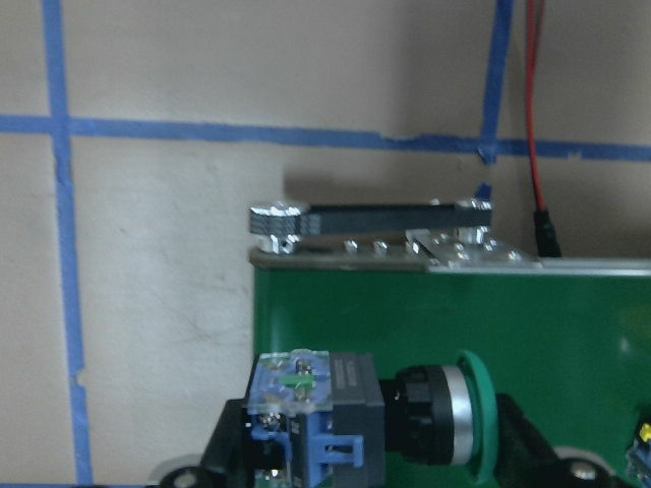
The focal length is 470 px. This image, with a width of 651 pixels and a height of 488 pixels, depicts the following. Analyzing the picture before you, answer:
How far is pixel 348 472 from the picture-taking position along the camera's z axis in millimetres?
132

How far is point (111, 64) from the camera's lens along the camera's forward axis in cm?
25.2

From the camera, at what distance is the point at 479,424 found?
5.38 inches

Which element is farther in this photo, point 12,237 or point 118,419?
point 118,419

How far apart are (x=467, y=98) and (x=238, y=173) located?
13.6 cm

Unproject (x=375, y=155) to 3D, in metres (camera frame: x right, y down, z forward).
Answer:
(0.027, -0.052, 0.270)

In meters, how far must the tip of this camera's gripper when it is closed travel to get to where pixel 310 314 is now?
0.064

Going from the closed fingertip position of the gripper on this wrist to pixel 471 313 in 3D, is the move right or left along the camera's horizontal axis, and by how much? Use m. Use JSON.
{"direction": "right", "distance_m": 0.054}

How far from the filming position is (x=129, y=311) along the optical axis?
0.934 feet

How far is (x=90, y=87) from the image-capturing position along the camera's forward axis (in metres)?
0.254

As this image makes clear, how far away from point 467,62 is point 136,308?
0.784 ft

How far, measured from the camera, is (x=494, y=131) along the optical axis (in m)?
0.271

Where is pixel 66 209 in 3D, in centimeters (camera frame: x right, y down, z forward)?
(-14.9, -2.1, 26.8)

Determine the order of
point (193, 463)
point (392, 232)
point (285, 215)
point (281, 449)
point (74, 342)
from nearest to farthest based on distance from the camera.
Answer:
point (281, 449) < point (285, 215) < point (392, 232) < point (74, 342) < point (193, 463)

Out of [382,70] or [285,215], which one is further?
[382,70]

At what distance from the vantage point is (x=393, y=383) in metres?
0.144

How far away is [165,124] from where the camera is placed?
0.260 meters

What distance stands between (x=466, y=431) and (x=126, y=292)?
219mm

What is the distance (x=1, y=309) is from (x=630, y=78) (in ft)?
1.283

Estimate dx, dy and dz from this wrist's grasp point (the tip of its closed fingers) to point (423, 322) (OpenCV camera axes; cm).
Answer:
(3.2, -2.2, 6.0)

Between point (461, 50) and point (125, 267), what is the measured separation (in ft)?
0.749

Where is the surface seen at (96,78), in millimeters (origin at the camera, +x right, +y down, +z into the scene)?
(-125, -90, 253)

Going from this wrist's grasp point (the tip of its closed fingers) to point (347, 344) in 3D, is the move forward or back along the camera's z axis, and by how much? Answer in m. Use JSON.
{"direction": "forward", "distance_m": 0.060}

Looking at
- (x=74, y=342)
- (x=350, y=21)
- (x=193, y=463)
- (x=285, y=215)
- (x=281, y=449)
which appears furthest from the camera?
(x=193, y=463)

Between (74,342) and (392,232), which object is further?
(74,342)

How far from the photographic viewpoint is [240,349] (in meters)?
0.294

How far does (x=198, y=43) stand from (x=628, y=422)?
0.301 metres
